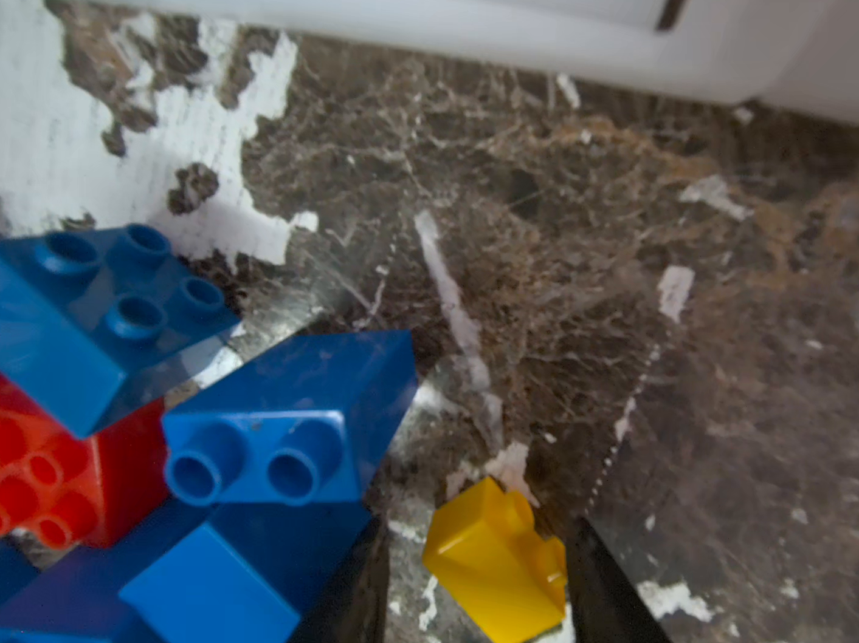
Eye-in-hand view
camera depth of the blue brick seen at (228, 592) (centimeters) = 8
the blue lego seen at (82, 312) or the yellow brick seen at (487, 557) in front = blue lego
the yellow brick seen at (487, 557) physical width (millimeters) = 24
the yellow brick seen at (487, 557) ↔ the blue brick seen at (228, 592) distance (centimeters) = 5
